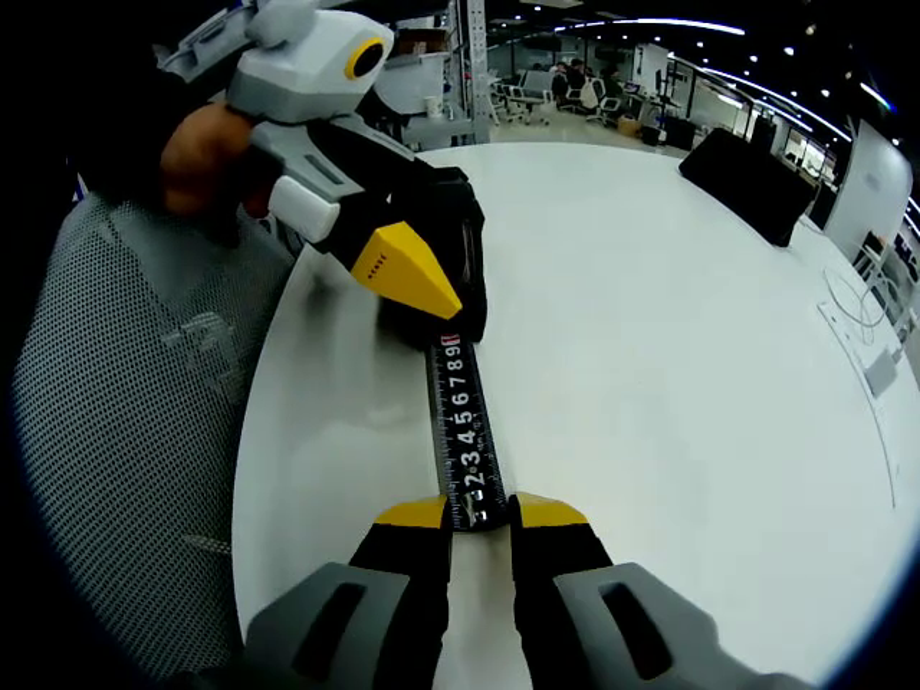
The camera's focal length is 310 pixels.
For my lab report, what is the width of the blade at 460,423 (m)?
0.025m
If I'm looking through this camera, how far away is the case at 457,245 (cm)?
13.9cm
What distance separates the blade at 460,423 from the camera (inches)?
5.3in
